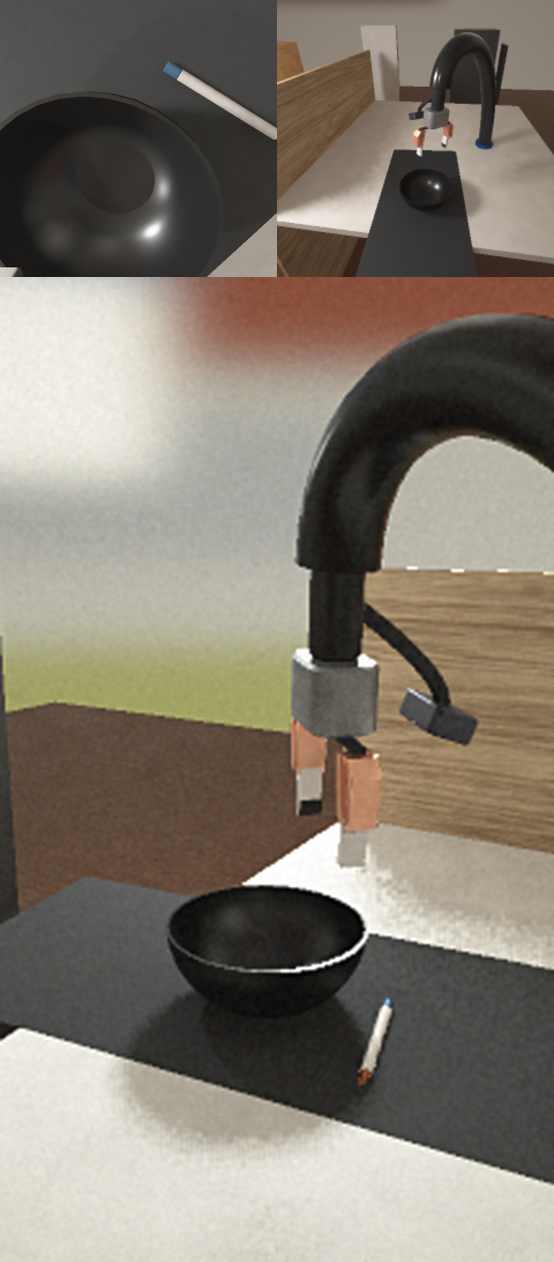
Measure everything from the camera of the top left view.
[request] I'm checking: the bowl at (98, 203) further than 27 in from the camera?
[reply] no
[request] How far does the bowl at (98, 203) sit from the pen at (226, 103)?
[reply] I get 155 mm.
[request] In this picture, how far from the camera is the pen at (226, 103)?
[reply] I'd estimate 249 mm.
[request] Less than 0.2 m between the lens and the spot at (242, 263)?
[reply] no
